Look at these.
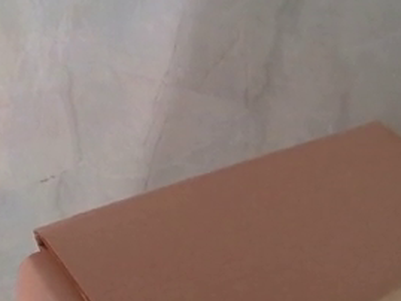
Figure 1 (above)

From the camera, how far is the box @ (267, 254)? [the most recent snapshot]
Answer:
The camera is 10.4cm from the box @ (267, 254).
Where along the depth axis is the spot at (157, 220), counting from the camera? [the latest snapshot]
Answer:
Somewhere near 10.4cm.
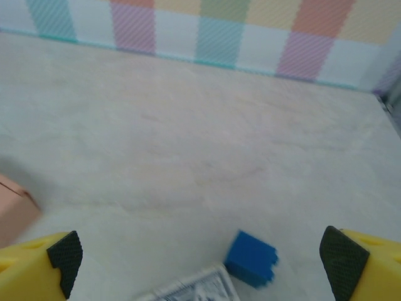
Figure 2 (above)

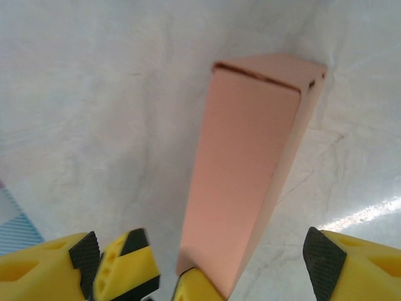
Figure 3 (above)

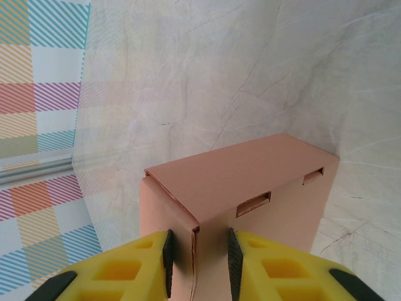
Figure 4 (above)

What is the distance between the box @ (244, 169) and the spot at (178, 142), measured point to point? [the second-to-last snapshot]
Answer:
Roughly 15.5cm in a straight line.
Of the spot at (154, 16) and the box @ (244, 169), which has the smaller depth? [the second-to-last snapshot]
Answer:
The box @ (244, 169), by the look of it.
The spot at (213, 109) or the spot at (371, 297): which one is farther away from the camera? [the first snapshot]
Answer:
I think the spot at (213, 109).
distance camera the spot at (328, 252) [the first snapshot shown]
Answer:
It's 10.9cm away.
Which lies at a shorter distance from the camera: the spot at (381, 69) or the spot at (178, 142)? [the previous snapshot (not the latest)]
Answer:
I'd say the spot at (381, 69).
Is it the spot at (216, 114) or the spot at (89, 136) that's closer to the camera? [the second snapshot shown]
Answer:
the spot at (89, 136)
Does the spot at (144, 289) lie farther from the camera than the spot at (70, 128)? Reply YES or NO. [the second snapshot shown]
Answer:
NO
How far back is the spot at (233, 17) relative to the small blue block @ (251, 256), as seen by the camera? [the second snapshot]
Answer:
Around 24.4cm deeper.
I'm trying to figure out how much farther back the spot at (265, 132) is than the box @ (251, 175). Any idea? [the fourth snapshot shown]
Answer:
6.8cm, approximately.
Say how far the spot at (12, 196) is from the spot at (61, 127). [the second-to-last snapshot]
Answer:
Estimated: 34.2cm.
